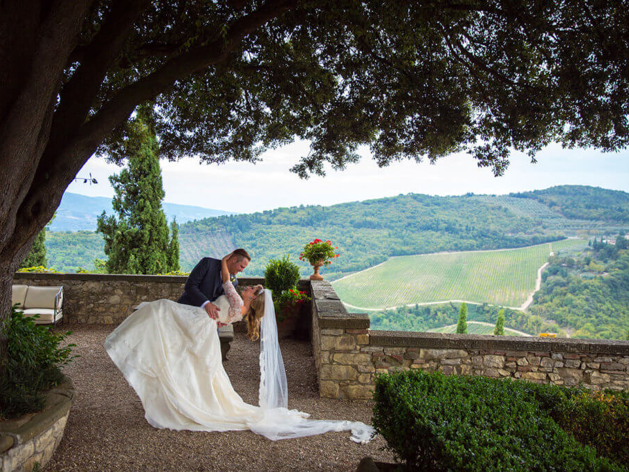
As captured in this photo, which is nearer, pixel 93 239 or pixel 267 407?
pixel 267 407

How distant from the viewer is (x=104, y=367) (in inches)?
233

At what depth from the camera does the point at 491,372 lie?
5.14 m

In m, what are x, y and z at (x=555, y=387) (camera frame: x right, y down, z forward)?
(1.82, 1.15, 3.27)

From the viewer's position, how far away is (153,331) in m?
4.17

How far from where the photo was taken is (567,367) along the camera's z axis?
5171 millimetres

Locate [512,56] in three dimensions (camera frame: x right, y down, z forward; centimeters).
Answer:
(259, -235, 566)

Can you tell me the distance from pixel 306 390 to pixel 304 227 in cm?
2740

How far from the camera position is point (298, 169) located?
8.29 m

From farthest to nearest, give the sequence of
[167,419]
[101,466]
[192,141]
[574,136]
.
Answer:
[192,141]
[574,136]
[167,419]
[101,466]

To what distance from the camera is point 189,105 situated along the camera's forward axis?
249 inches

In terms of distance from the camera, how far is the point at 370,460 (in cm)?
293

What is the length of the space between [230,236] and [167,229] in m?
14.1

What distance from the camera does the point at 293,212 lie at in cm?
3290

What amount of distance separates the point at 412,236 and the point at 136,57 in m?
34.7

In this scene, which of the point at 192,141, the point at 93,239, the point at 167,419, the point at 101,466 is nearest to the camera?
the point at 101,466

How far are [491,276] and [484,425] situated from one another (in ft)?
123

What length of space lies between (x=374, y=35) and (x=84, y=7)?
12.6 ft

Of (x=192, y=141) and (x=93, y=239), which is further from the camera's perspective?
(x=93, y=239)

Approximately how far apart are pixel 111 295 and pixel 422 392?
727 cm

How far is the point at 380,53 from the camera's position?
6.29m

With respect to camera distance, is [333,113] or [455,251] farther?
[455,251]

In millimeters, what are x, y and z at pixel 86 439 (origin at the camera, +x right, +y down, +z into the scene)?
(-1983, 1763, 3624)
